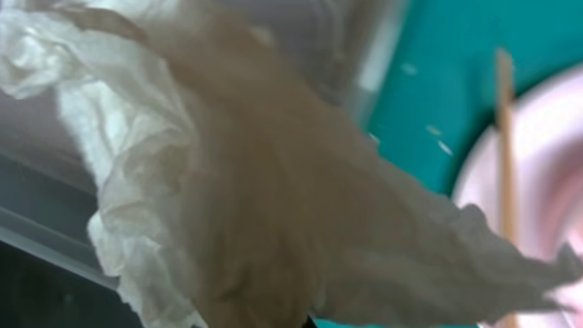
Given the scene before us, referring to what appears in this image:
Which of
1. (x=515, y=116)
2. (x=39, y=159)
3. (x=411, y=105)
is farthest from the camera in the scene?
(x=39, y=159)

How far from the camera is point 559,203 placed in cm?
24.0

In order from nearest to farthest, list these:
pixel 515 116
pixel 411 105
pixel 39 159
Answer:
pixel 515 116 < pixel 411 105 < pixel 39 159

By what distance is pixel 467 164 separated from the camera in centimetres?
24.9

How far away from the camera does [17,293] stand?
0.31m

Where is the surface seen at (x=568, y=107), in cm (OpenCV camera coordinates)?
(14.5, -3.0, 22.9)

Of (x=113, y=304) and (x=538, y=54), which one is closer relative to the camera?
(x=538, y=54)

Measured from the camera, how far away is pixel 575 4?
22.9cm

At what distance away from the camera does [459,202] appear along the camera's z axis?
0.23 meters

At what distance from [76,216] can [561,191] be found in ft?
1.00

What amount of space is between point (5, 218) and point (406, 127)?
0.29 metres

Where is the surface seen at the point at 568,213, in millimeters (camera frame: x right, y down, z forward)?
(152, 27, 239)

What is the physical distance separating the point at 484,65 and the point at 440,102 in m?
0.03

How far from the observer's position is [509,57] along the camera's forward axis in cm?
23.7

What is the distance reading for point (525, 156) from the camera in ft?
0.78

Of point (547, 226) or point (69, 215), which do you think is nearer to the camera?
point (547, 226)

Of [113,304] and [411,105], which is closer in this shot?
[411,105]

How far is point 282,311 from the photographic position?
8.0 cm

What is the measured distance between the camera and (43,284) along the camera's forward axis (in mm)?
302

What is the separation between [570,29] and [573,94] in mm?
37

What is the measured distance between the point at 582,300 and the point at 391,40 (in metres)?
0.18

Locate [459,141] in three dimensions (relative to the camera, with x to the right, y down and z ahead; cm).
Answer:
(9.6, -1.3, 24.8)

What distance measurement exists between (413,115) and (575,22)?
0.09m
